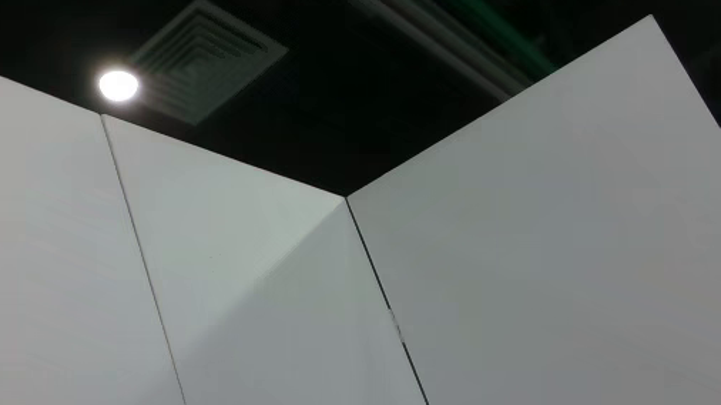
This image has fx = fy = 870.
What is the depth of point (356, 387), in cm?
85.1
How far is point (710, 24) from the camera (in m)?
3.933
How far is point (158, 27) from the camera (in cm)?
301.7
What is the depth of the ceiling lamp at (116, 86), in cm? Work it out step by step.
Physical size ~ 13.6 cm
Edge pixels: (99, 86), (138, 86)
Size in pixels = 138 - 99 = 39 px
Depth = focal length * physical size / size in pixels = 870 * 13.6 / 39 = 303.4 cm
